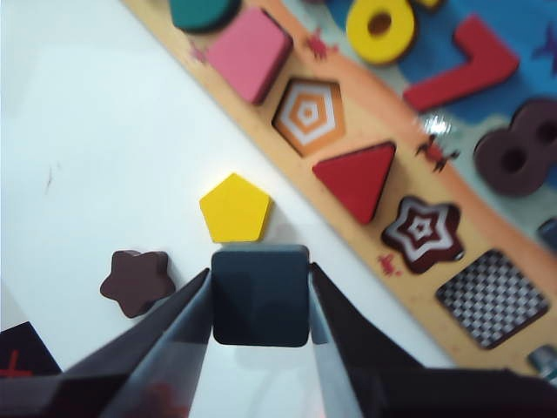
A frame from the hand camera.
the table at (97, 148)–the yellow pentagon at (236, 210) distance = 0.086m.
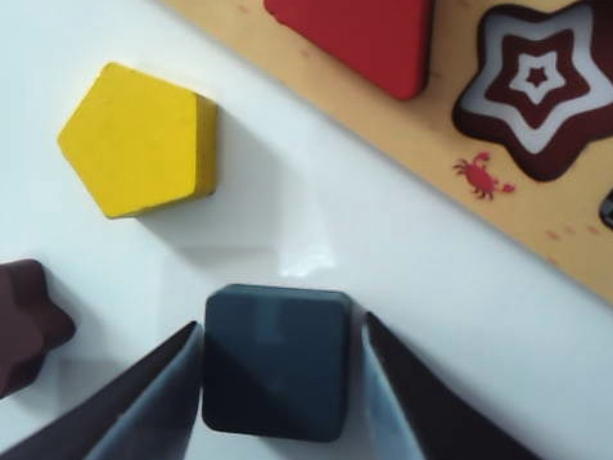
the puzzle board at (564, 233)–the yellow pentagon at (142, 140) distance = 0.092m.
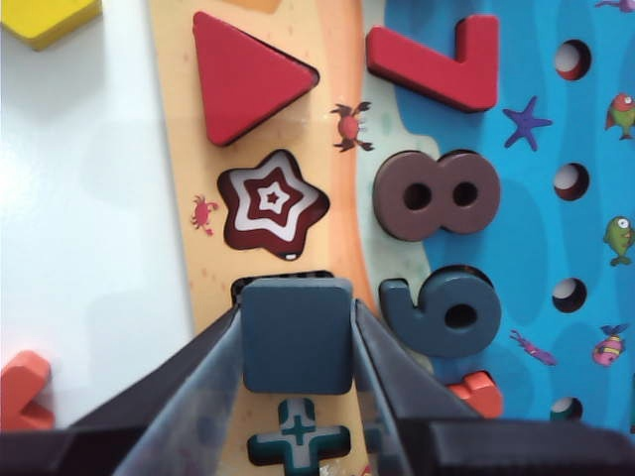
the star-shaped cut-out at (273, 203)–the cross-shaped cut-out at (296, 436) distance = 0.082m.
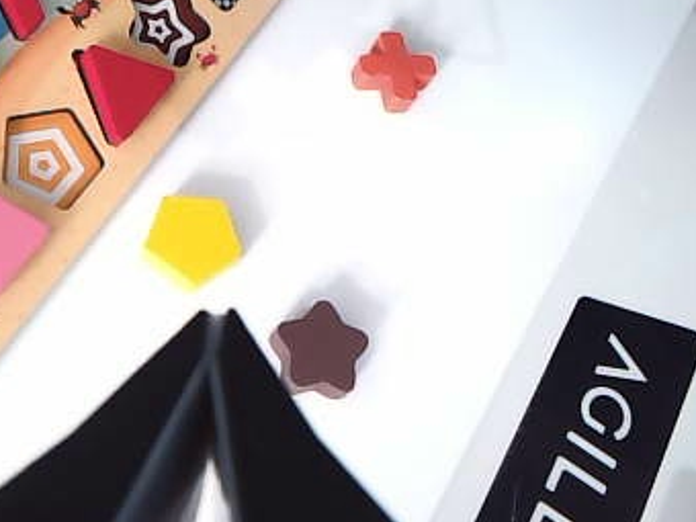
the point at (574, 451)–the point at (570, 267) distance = 0.101m.
